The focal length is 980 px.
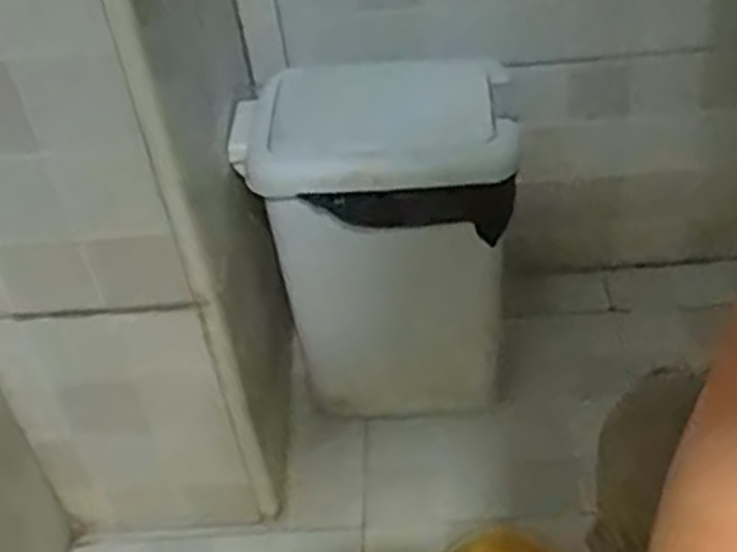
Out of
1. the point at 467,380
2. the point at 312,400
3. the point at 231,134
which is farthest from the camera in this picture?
the point at 312,400

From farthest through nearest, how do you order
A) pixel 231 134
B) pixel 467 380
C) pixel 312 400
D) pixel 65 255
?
pixel 312 400 > pixel 467 380 > pixel 231 134 > pixel 65 255

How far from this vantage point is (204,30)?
109.8 centimetres

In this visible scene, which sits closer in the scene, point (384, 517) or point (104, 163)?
point (104, 163)

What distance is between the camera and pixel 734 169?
3.632ft

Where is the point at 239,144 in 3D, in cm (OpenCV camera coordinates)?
(-11.5, -11.8, 90.3)

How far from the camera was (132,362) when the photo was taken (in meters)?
0.853

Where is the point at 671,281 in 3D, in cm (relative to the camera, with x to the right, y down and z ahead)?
(36.9, 0.6, 117.4)

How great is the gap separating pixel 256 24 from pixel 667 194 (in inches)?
19.49

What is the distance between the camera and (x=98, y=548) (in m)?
0.969

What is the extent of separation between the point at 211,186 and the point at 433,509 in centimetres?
37.8

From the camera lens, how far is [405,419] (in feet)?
3.440

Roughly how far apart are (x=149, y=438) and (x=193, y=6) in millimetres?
449

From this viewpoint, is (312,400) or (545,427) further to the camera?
(312,400)

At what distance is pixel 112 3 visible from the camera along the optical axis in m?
0.673

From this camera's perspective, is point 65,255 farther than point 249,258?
No

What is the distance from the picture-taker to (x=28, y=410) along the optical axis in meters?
0.864

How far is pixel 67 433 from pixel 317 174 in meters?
0.324

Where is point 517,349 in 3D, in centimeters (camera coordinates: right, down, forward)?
(17.6, 8.7, 114.8)

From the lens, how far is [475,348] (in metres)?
1.009

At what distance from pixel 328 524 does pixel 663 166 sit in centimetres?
54.2

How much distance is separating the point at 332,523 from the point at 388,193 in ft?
1.117

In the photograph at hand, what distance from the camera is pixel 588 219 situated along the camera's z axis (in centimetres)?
113.6
